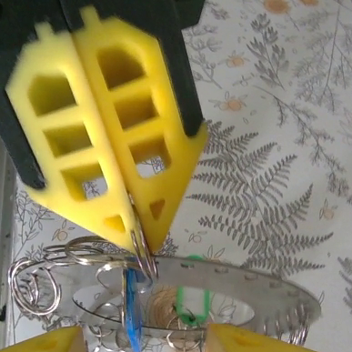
[request] how much distance between gripper fingers and the green key @ [191, 299]
[reply] 15.5 cm
